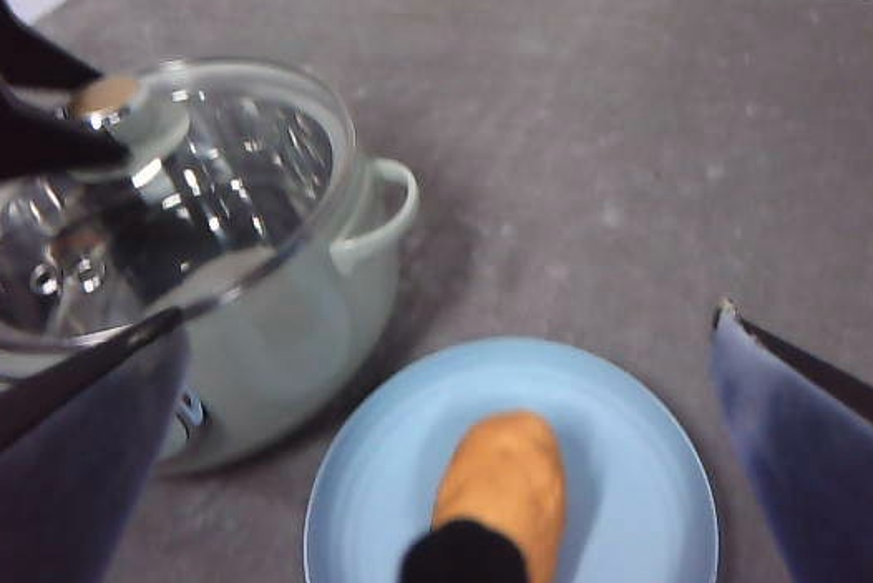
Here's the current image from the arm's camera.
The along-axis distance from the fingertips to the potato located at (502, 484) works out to 0.153 metres.
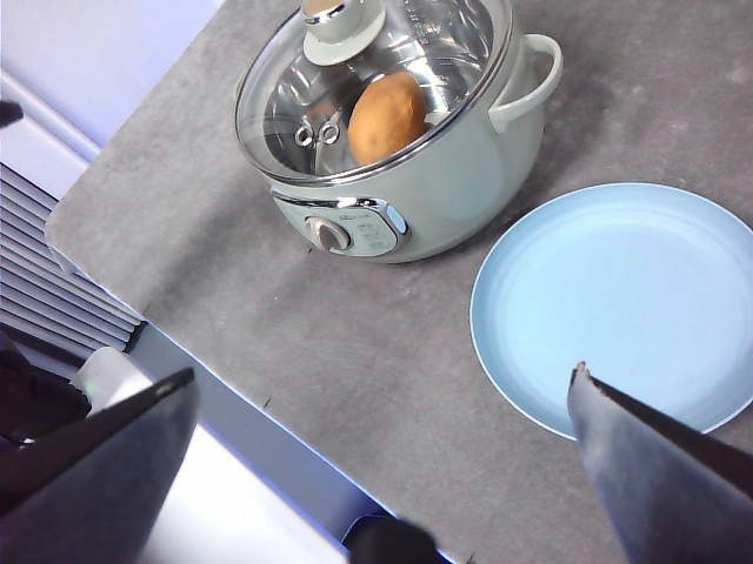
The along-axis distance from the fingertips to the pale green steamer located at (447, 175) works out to 0.269 metres.
